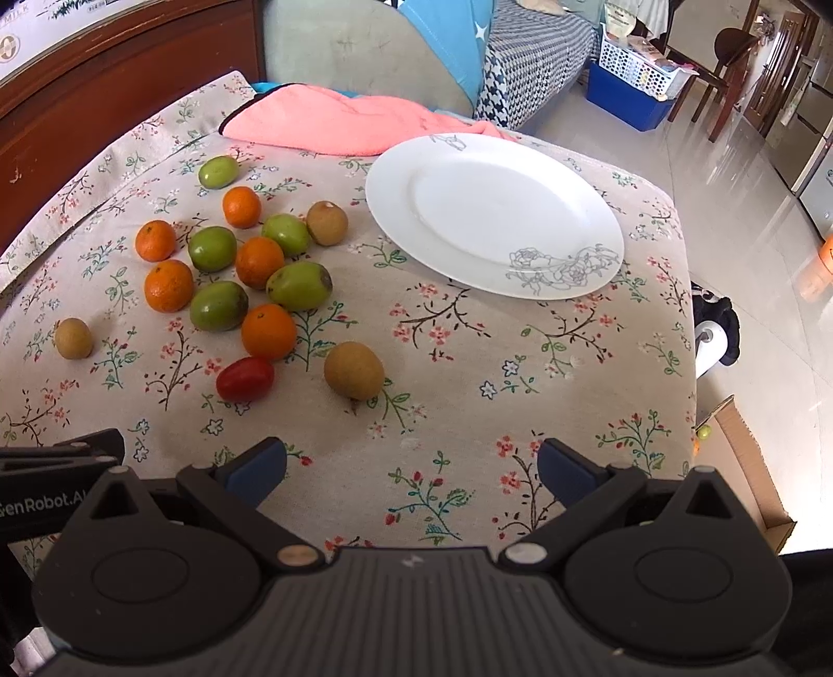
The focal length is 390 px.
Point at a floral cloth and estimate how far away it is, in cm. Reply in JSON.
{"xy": [432, 461], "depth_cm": 18.6}
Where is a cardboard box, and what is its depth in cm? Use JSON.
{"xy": [730, 447], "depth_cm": 54.2}
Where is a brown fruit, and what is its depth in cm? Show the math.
Position in the image: (325, 217)
Opposite edges: (309, 232), (345, 213)
Size in the image = sqrt((345 - 309)^2 + (232 - 213)^2) = 41 px
Physical size: about 2.6 cm
Distance from the camera = focal length * physical size / size in the image = 390 * 2.6 / 41 = 24.7 cm
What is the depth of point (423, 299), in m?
0.23
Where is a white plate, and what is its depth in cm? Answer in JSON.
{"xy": [490, 212], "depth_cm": 28.4}
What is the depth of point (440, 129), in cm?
33.5
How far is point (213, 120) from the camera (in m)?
0.36
